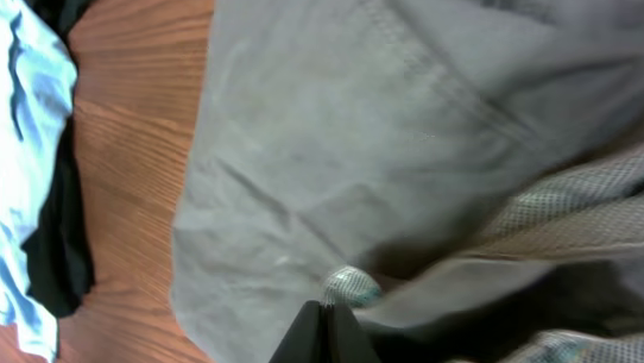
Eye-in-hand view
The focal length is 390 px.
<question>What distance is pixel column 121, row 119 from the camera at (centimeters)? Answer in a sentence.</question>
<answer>The estimated depth of pixel column 121, row 119 from the camera is 33.4 centimeters.</answer>
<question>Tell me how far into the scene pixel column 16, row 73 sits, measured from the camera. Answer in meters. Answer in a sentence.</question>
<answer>Pixel column 16, row 73 sits 0.359 meters from the camera.</answer>
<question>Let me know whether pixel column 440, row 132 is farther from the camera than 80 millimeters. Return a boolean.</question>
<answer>true</answer>
